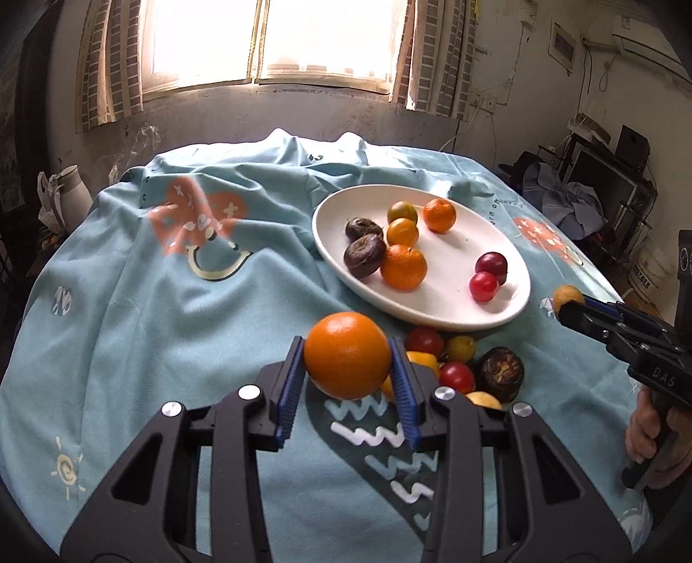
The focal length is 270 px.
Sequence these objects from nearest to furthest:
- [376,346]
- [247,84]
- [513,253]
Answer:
[376,346] → [513,253] → [247,84]

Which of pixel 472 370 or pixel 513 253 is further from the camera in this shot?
pixel 513 253

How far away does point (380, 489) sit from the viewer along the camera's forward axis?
0.406ft

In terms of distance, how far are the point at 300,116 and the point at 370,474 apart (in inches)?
43.23

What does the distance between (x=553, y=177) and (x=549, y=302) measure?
1092 millimetres

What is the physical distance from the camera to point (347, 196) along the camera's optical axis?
1.087 feet

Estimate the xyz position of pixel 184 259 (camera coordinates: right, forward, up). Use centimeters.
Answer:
(-16.1, 23.0, 1.6)

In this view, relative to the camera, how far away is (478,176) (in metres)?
0.52

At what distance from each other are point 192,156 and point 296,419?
0.55 meters

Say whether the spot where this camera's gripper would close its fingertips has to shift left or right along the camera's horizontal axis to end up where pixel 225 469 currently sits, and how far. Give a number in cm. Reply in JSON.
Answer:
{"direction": "left", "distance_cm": 2.9}

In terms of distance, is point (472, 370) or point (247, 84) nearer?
point (472, 370)

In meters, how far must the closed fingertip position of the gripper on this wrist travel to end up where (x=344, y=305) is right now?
0.07

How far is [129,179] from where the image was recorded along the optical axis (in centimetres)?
34.3

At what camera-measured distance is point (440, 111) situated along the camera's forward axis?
833 mm

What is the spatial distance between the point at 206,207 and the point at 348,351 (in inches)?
9.82

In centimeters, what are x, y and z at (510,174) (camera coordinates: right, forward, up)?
(78.8, 103.4, 47.9)

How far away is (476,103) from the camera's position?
957mm

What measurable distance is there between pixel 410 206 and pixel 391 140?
2.980 ft

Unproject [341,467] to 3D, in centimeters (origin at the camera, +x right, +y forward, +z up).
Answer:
(-0.3, 13.3, -11.9)

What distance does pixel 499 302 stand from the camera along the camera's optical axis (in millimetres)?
249

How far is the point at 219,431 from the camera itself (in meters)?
0.06

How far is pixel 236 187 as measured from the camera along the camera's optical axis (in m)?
0.30

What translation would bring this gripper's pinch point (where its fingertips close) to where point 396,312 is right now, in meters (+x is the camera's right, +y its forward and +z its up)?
(0.037, 0.062, 0.007)

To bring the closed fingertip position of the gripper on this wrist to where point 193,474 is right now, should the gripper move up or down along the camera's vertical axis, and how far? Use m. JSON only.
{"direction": "down", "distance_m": 0.025}

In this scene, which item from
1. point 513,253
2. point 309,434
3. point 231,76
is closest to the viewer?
point 309,434

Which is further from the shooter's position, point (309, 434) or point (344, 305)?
point (344, 305)

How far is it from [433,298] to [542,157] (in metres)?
1.47
